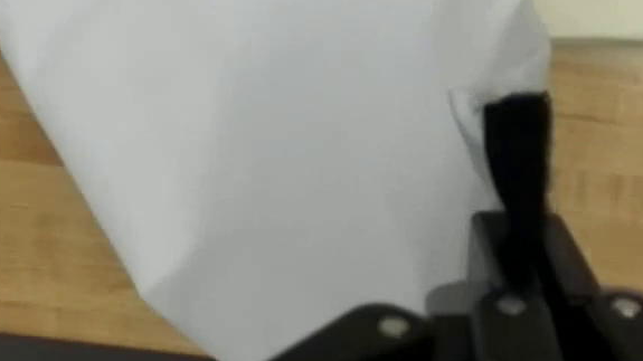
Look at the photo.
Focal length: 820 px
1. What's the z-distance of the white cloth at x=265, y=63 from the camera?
about 18.4 cm
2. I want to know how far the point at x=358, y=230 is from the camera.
about 18.0 cm
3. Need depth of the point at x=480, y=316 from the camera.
about 12.2 cm
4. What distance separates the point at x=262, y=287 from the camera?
about 19.1 cm
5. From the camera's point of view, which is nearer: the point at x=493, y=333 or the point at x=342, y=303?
the point at x=493, y=333
